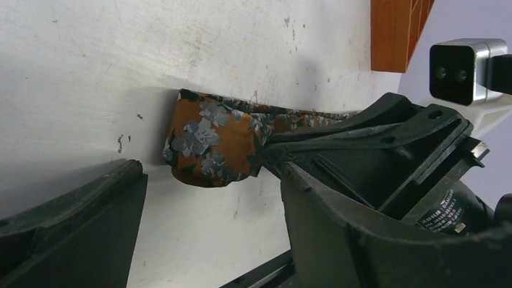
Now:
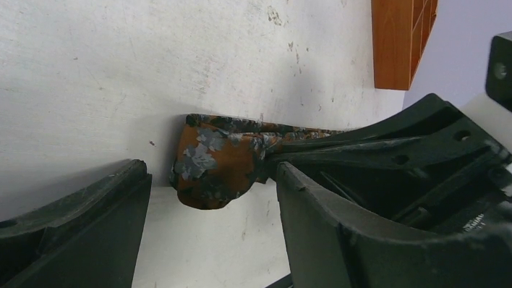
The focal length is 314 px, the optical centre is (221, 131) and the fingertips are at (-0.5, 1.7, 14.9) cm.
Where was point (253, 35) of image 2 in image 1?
[248, 7]
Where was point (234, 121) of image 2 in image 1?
[225, 101]
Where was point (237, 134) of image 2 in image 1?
[239, 111]
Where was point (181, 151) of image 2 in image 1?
[179, 127]
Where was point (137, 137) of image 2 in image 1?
[123, 109]
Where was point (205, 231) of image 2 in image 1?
[196, 209]
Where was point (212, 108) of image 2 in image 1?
[204, 83]
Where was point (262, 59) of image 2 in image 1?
[256, 33]
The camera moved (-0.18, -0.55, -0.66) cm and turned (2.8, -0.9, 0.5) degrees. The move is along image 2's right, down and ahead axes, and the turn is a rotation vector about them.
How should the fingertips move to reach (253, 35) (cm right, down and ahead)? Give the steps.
Same point in image 1: (248, 7)
Lens distortion: small
With the camera's turn undone = (248, 7) rotated by (-2.8, 0.9, -0.5) degrees = (251, 24)
Shift in y = 24 - 35 = -11 px
Pixels from centre = 24 - 131 = -107 px
Depth = (focal length · move down - pixels from centre · move ahead) / shift = (314 · (-0.55) - (-107) · (-0.66)) / (-11) = (-172.7 - 70.62) / (-11) = -243.32 / (-11) = 22.1 cm
Right of the camera = (x - centre x) · depth / focal length = (253 - 221) · 22.1 / 314 = 2.3 cm
Down from the camera = (y - centre y) · depth / focal length = (35 - 131) · 22.1 / 314 = -6.8 cm
From the fingertips = (right, down, depth) - fingertips = (2.3, -6.8, 22.1) - (-0.5, 1.7, 14.9) = (2.8, -8.5, 7.2) cm
Between the fingers? no
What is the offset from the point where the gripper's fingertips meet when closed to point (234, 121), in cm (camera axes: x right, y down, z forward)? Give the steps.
Same point in image 1: (225, 101)
Lens distortion: small
With the camera's turn undone = (225, 101) rotated by (-2.8, 0.9, -0.5) degrees = (230, 116)
Shift in y = 116 - 121 = -5 px, too small to triangulate
Estimated depth ≈ 20.2 cm
Right of the camera = (x - centre x) · depth / focal length = (234 - 221) · 20.2 / 314 = 0.8 cm
Down from the camera = (y - centre y) · depth / focal length = (121 - 131) · 20.2 / 314 = -0.6 cm
From the fingertips = (right, down, depth) - fingertips = (0.8, -0.6, 20.2) - (-0.5, 1.7, 14.9) = (1.3, -2.3, 5.3) cm
Between the fingers? no
